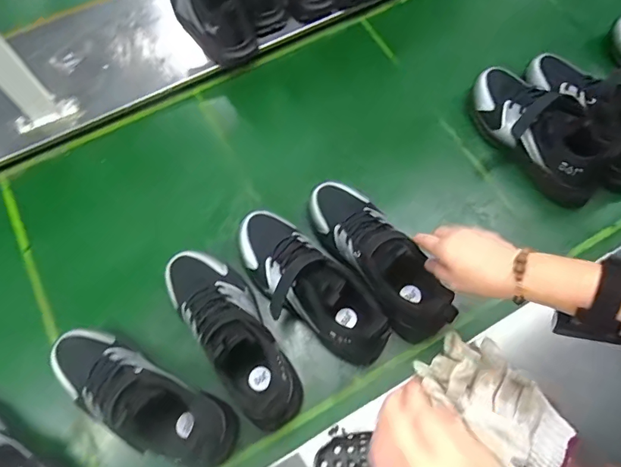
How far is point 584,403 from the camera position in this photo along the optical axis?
0.598 metres

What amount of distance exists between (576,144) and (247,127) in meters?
0.501

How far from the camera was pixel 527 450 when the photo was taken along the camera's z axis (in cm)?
46.0

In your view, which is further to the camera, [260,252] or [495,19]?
[495,19]

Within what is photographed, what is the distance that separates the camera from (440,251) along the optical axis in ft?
1.505

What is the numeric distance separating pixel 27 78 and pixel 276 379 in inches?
21.54

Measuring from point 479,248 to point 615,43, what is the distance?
52.9 centimetres

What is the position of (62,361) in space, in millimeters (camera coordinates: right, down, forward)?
(-304, 156, 529)

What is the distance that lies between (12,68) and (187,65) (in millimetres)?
255

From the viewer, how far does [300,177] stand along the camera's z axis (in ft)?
2.524

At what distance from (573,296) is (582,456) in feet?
1.161

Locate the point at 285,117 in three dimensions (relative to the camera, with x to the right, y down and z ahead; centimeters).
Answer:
(-4.2, -19.9, 73.9)

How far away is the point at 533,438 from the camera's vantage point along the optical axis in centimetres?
47.1

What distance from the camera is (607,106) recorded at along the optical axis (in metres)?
0.574

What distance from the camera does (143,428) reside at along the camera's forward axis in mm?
453

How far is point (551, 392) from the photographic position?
62.0cm

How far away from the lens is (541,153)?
0.608m

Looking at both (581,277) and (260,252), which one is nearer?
(581,277)

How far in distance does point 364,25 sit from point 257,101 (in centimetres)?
23.5

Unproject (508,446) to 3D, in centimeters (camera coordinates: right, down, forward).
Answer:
(21.3, 22.9, 46.5)

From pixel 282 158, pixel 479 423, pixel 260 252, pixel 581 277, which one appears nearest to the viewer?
pixel 581 277

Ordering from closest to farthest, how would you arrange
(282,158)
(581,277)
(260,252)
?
(581,277) → (260,252) → (282,158)
